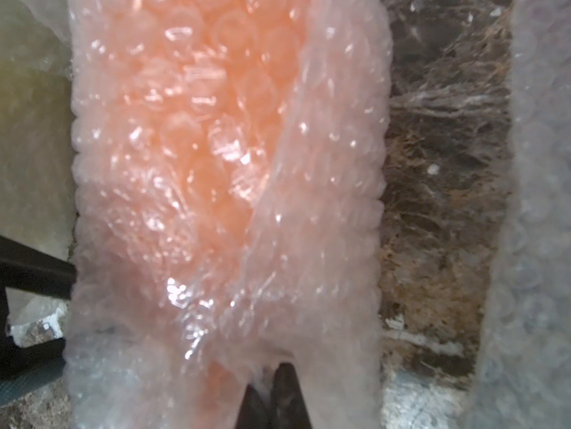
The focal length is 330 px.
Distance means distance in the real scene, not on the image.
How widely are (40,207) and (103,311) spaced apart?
12.0cm

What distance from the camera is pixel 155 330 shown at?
0.10 m

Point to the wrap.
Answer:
(339,169)

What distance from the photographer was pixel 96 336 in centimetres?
10.2

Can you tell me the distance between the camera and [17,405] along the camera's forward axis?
0.23 metres

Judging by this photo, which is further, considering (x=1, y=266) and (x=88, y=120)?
(x=1, y=266)

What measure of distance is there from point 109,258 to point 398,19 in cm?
13.8

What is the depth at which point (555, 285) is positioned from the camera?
0.12 meters

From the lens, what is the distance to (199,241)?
3.59 inches

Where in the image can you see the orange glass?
(201, 108)

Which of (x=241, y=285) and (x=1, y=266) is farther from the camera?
(x=1, y=266)

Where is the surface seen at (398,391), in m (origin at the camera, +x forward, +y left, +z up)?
(0.136, -0.044, -0.065)

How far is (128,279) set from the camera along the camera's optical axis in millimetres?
97

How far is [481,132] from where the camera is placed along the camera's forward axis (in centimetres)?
12.4

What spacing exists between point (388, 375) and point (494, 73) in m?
0.12

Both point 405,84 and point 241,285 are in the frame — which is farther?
point 405,84

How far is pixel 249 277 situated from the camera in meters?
0.09

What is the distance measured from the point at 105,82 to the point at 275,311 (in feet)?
0.24

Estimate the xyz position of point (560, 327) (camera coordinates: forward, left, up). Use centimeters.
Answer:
(11.6, -9.1, -3.4)
